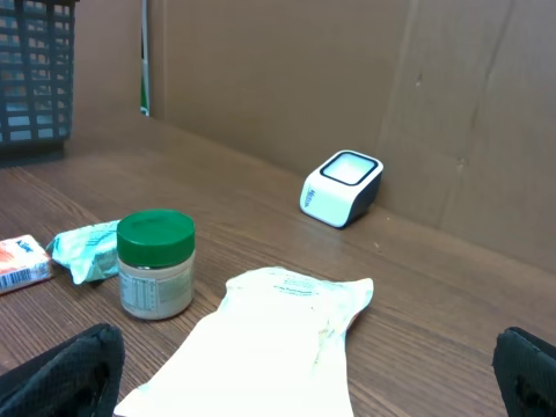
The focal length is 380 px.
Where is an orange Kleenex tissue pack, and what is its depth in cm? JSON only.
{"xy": [2, 265], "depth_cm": 34.1}
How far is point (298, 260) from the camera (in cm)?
47.9
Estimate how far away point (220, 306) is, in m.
0.344
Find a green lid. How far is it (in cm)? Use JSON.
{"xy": [154, 231], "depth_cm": 32.8}
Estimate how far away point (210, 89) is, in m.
0.890
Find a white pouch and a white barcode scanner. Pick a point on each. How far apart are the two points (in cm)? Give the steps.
White pouch: pixel (257, 364), depth ≈ 29.0 cm
White barcode scanner: pixel (342, 184), depth ≈ 57.2 cm
Gap in the image plane ≈ 17.7 cm
Depth gap = 57.2 - 29.0 = 28.2 cm
Total distance = √(gap in the image plane² + depth gap²) = √(17.7² + 28.2²) = 33.3 cm
